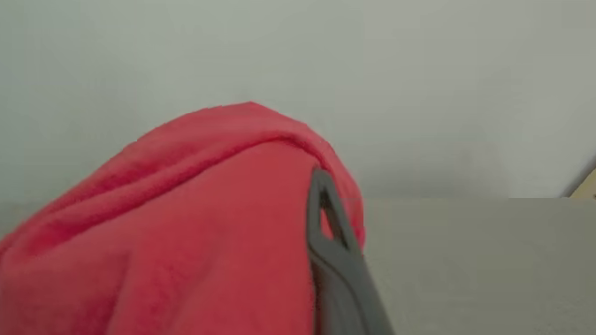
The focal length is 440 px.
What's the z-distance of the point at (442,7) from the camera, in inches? It's 23.3 inches away.
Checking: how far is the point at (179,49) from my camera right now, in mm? Roughly 522 millimeters from the viewpoint.
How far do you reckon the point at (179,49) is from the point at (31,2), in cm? The distance is about 15.8 centimeters.
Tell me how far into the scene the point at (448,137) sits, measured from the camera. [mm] That's 773 millimeters.
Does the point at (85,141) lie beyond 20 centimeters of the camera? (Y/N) Y
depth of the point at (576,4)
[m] Somewhere near 0.616 meters.
